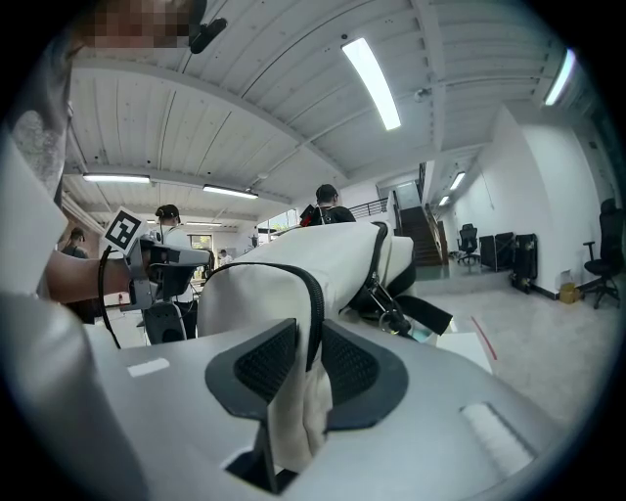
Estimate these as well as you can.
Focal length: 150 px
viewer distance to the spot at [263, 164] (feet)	8
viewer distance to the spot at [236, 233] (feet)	16
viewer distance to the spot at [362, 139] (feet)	7
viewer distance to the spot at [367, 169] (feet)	9
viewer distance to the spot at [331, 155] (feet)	8
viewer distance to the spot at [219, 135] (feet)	5
